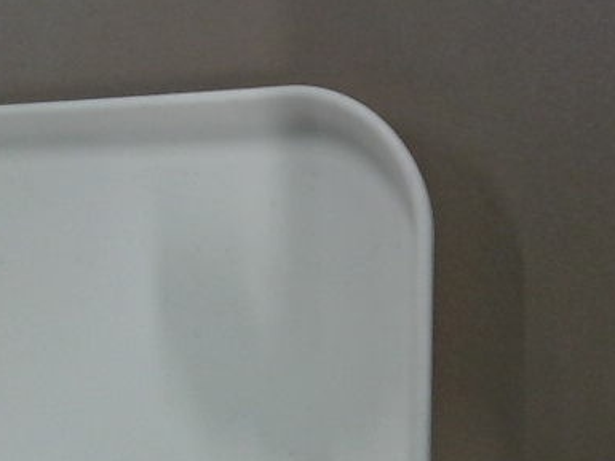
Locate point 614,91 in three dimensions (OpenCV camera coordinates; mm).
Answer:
(67, -30, 156)

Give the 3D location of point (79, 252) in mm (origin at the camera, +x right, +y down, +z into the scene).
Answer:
(-65, 6, 217)

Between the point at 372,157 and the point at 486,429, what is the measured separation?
6.9 centimetres

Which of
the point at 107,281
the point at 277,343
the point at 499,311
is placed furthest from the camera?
the point at 107,281

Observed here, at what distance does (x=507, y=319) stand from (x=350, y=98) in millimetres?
66

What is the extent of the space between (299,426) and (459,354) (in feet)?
0.15

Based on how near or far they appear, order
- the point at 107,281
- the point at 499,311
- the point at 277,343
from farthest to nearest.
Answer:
the point at 107,281
the point at 277,343
the point at 499,311

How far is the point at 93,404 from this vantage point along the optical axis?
0.696 feet

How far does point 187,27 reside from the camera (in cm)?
20.6

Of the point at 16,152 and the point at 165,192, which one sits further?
the point at 16,152

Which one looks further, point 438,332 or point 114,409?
point 114,409

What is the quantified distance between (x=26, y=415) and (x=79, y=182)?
0.07 meters

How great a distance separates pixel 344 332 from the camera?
0.18 m

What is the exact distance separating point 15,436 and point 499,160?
15.8 centimetres

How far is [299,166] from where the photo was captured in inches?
7.39

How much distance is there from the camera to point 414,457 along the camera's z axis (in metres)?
0.17

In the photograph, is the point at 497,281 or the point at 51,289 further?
the point at 51,289

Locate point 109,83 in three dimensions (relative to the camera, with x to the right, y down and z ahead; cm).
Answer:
(-5.7, -4.3, 21.7)

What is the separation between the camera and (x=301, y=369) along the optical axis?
188 mm

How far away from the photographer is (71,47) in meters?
0.23

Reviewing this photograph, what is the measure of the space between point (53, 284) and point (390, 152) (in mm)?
109

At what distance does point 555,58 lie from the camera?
0.531 feet

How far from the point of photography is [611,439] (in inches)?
6.17
